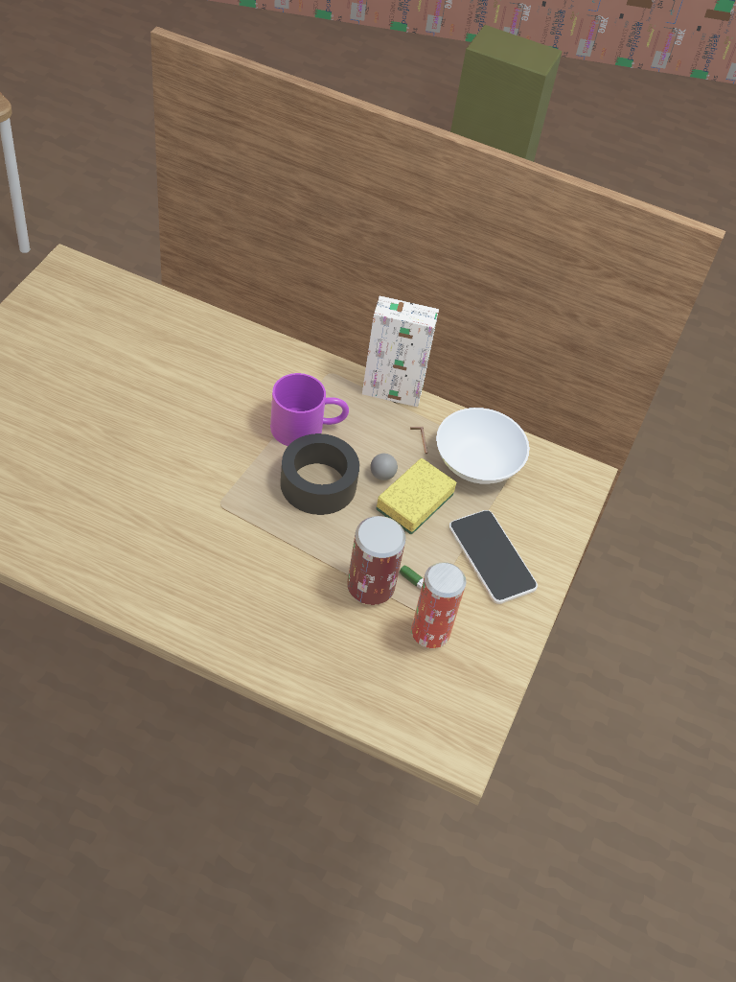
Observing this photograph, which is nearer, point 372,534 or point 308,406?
point 372,534

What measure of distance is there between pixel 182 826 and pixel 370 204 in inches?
49.54

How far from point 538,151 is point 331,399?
2403mm

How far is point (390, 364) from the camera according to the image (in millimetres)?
1781

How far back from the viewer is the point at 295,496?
167.8 centimetres

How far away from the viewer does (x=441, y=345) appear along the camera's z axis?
7.386ft

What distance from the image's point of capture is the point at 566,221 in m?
1.932

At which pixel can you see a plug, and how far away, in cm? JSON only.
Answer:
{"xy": [411, 576], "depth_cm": 163.1}

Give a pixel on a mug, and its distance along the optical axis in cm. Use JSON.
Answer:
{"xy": [301, 399], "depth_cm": 179.2}

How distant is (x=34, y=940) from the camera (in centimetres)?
220.6

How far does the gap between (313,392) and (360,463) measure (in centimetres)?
12.7

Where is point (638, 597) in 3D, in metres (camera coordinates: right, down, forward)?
(0.642, 0.253, 2.820)

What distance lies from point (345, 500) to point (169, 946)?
1050mm

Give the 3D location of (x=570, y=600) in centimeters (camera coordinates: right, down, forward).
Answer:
(47.6, 25.8, 279.5)

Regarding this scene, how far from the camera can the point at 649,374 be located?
2088 mm

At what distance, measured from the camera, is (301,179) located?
2105mm

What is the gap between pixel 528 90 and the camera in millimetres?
3200

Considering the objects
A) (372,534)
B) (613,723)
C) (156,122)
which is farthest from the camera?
(613,723)

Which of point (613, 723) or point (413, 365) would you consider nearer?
point (413, 365)
